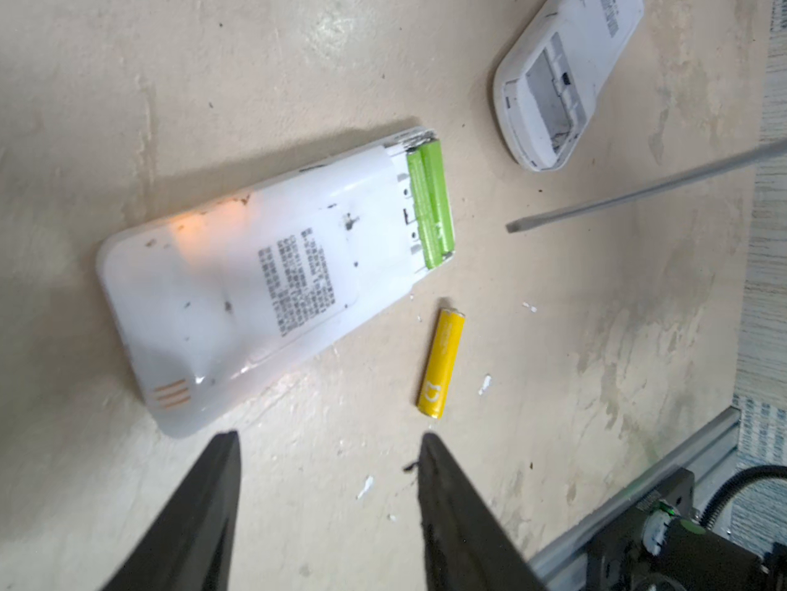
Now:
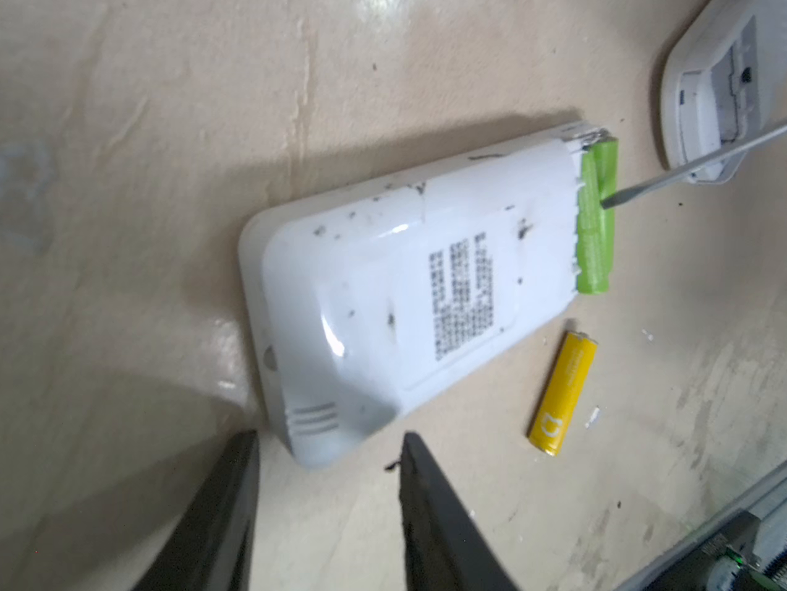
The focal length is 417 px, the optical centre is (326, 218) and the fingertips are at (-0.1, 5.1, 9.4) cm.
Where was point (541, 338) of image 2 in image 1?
[412, 315]
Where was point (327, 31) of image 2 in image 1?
[162, 82]
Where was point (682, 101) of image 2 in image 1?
[509, 105]
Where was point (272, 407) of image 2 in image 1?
[140, 387]
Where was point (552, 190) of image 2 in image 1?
[374, 187]
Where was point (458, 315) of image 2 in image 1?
[297, 297]
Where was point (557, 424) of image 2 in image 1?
[436, 390]
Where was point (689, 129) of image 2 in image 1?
[519, 127]
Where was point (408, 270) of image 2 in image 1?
[239, 266]
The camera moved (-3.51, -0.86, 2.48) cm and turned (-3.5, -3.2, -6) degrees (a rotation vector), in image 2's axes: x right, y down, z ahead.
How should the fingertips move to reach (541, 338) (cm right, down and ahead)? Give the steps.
Match in image 1: (412, 315)
Lens distortion: small
With the camera's turn undone = (412, 315) rotated by (3.5, 3.2, 6) degrees = (426, 299)
Shift in x = 426 - 541 = -115 px
Pixels from centre = 426 - 326 = 100 px
Depth = (focal length * move right - pixels from centre * move ahead) / shift = (417 * (-3.51) - 100 * 2.48) / (-115) = (-1463.67 - 248) / (-115) = -1711.67 / (-115) = 14.9 cm
Right of the camera: about 7.8 cm
Down from the camera: about 4.0 cm
Offset = (right, down, depth) - fingertips = (7.8, 4.0, 14.9) - (-0.1, 5.1, 9.4) = (7.9, -1.1, 5.5) cm
If I closed now, would that point be between the fingertips? no
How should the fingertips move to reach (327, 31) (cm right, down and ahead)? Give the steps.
Match in image 1: (162, 82)
Lens distortion: small
With the camera's turn undone = (162, 82) rotated by (3.5, 3.2, 6) degrees = (201, 41)
Shift in x = 201 - 327 = -126 px
Pixels from centre = 201 - 326 = -125 px
Depth = (focal length * move right - pixels from centre * move ahead) / shift = (417 * (-3.51) - (-125) * 2.48) / (-126) = (-1463.67 - (-310)) / (-126) = -1153.67 / (-126) = 9.2 cm
Right of the camera: about 0.0 cm
Down from the camera: about -3.9 cm
Offset = (right, down, depth) - fingertips = (0.0, -3.9, 9.2) - (-0.1, 5.1, 9.4) = (0.1, -9.0, -0.2) cm
If I closed now, would that point be between the fingertips? no
